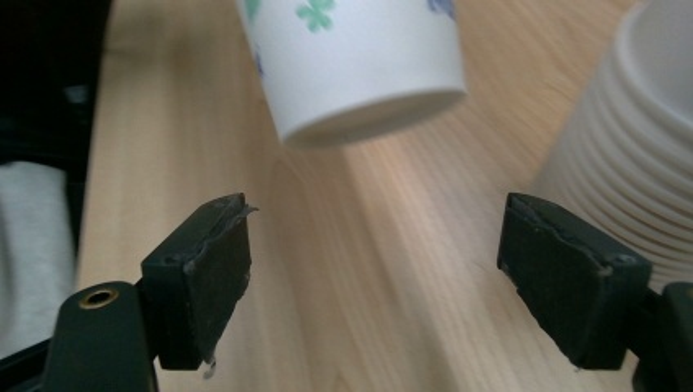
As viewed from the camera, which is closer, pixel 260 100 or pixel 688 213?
pixel 688 213

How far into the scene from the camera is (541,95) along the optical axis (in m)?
0.221

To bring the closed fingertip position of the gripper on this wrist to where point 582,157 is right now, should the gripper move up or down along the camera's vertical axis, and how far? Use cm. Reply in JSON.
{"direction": "up", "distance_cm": 1.9}

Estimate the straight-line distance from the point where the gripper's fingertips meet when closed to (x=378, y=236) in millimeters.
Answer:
76

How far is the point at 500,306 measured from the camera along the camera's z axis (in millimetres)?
160

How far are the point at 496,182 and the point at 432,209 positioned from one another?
39 mm

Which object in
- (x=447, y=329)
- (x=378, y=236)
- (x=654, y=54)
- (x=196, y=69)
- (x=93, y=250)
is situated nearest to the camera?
(x=654, y=54)

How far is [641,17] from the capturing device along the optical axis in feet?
0.300

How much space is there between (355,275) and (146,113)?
20.4 cm

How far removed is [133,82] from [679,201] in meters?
0.337

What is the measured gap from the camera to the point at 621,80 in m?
0.093

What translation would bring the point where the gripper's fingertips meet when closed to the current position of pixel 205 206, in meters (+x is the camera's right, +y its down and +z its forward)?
(-0.044, -0.004, -0.024)

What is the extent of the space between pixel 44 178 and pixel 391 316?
0.286 metres

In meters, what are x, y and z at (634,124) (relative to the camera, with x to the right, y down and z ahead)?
(0.073, -0.018, 0.089)

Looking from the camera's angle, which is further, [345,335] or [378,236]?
[378,236]

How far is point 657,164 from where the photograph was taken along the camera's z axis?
88 mm

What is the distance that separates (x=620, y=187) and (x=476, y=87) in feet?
0.490

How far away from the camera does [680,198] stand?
0.293 ft

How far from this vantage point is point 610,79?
9.7 cm

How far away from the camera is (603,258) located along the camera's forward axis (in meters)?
0.063

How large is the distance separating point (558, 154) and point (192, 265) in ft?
0.420

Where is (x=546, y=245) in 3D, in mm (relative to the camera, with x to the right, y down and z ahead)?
(44, 11, 77)

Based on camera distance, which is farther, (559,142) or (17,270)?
(17,270)

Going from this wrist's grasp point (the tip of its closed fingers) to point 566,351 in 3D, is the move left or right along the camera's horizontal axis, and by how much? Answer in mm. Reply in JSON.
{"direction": "right", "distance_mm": 37}

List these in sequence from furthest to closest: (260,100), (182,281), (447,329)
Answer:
(260,100) > (447,329) > (182,281)

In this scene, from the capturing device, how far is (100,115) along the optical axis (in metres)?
0.271

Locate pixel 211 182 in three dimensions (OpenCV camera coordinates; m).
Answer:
(-0.083, -0.008, 0.221)
